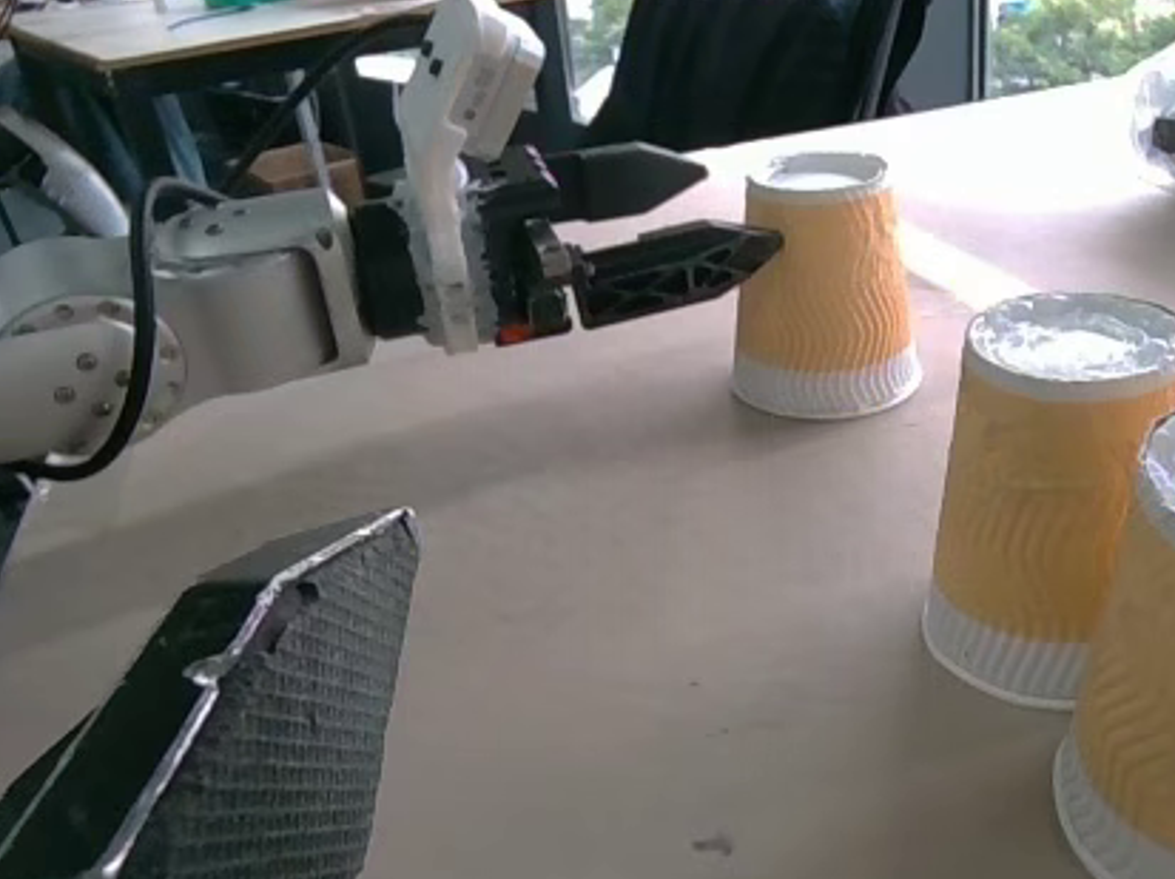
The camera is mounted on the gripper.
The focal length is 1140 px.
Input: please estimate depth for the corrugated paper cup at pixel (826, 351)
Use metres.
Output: 0.397 m
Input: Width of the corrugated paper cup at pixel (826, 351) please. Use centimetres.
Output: 5.7 cm
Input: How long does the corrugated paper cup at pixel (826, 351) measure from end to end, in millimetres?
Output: 94 mm
